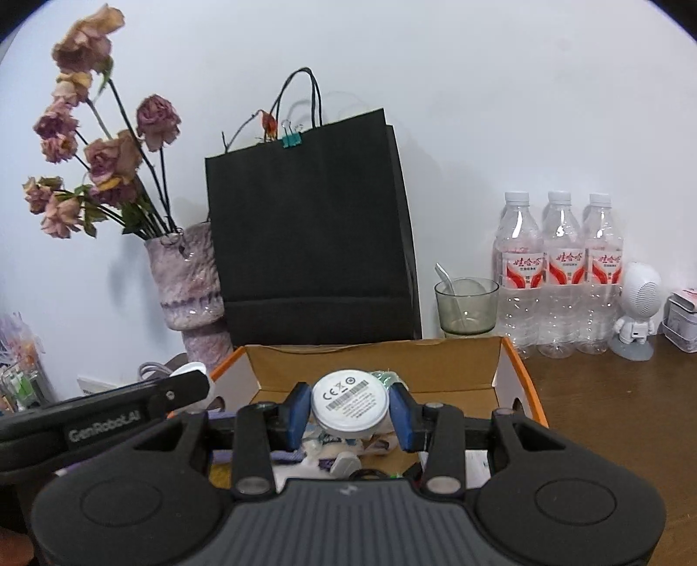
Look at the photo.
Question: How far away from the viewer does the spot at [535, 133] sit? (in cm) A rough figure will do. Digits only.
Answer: 34

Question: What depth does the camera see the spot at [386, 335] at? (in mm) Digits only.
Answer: 370

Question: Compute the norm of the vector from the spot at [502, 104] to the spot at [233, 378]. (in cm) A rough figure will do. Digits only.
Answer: 51

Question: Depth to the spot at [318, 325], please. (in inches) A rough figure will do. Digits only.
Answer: 16

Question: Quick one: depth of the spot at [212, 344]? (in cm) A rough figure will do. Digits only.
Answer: 48

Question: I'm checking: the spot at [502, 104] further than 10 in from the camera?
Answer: Yep

